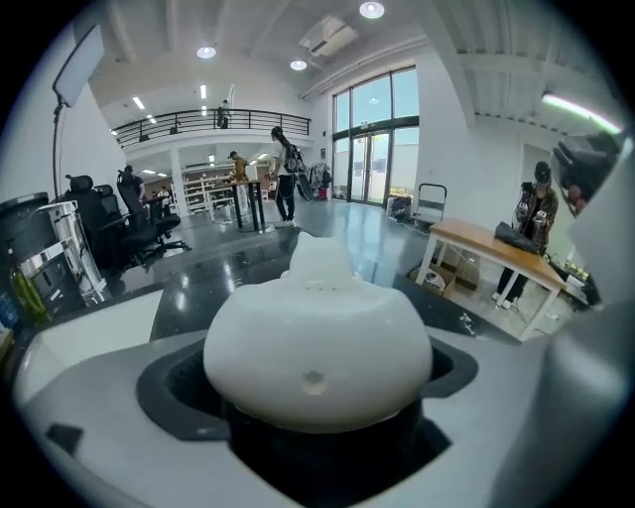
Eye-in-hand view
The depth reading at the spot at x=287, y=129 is 450 cm.
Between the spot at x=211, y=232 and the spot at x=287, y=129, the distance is 481 cm.
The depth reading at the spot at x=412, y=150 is 325 cm.
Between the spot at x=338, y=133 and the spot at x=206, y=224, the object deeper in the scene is the spot at x=338, y=133.
